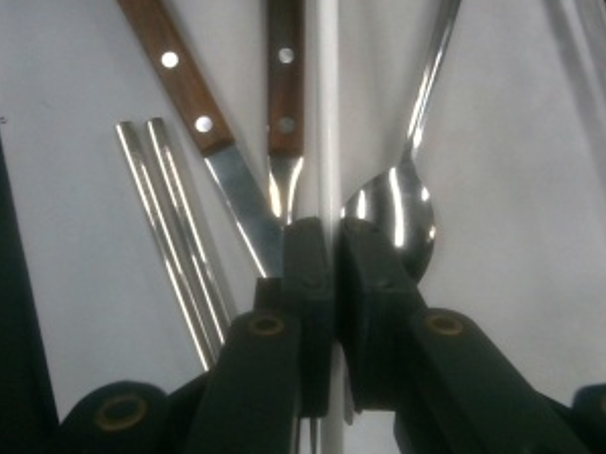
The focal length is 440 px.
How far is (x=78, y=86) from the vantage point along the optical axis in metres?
0.166

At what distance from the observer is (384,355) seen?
7.5cm

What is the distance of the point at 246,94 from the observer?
17.1 centimetres

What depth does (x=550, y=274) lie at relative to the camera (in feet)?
0.565

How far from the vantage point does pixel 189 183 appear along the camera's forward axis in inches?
6.48

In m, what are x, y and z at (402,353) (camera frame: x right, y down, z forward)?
(0.016, 0.020, 0.071)

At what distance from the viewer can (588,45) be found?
18.4 centimetres

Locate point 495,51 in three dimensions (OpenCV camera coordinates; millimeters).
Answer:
(79, -72, 181)

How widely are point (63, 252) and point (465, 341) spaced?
146 mm

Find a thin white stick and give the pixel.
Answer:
[327,102]

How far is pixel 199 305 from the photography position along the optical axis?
0.527ft

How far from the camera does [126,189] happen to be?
163 millimetres

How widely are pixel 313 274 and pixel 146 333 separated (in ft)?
0.341

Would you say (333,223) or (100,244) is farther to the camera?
(100,244)

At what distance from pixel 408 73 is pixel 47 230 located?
0.151 m

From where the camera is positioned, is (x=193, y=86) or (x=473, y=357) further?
(x=193, y=86)

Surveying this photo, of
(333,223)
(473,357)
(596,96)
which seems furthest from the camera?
(596,96)

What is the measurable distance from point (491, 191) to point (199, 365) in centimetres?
12.9
